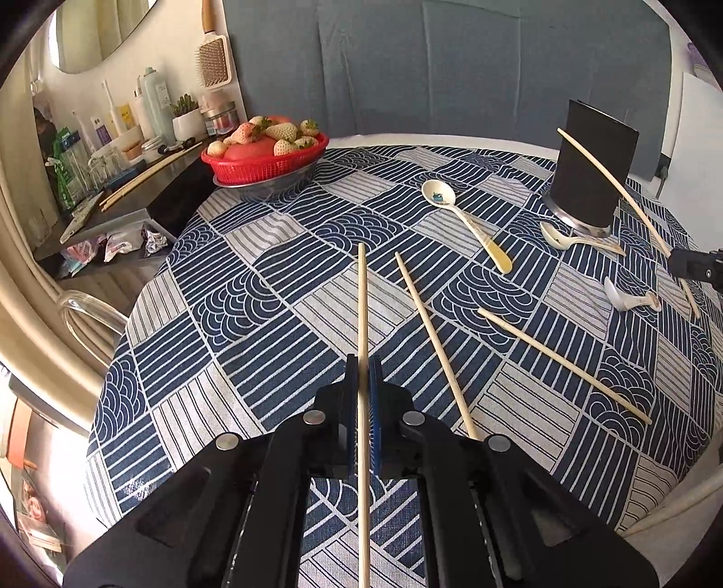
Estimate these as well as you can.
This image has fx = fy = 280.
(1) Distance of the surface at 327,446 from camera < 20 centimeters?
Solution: yes
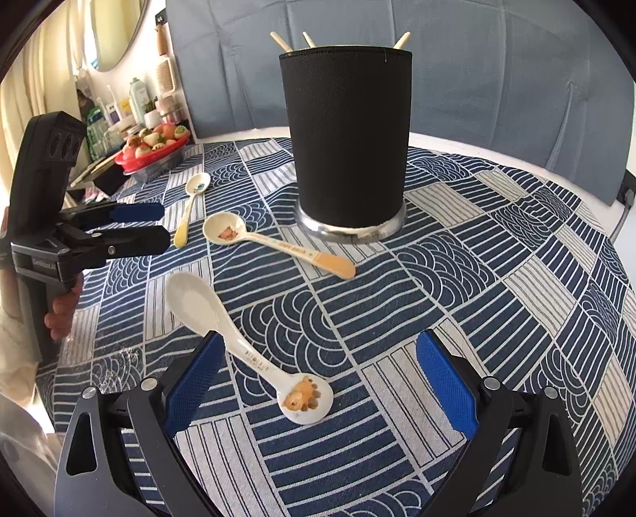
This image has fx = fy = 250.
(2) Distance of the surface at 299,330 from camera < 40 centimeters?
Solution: yes
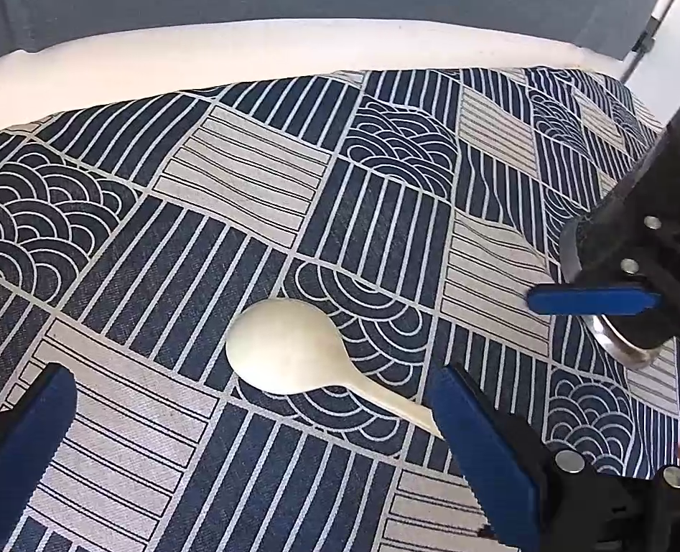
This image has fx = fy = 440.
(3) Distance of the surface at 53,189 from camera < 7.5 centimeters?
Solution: no
